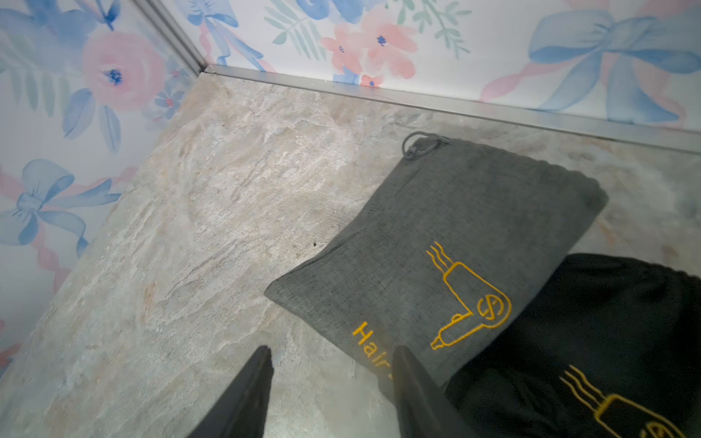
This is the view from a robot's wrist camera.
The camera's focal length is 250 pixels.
1. Determine the left-right offset of the grey drawstring pouch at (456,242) from the fingertips.
1: 10.1 cm to the right 2: 10.1 cm to the left
1
2. How far forward is the grey drawstring pouch, measured from the fingertips along where the gripper points?
1: 11.4 cm 2: 5.9 cm
1
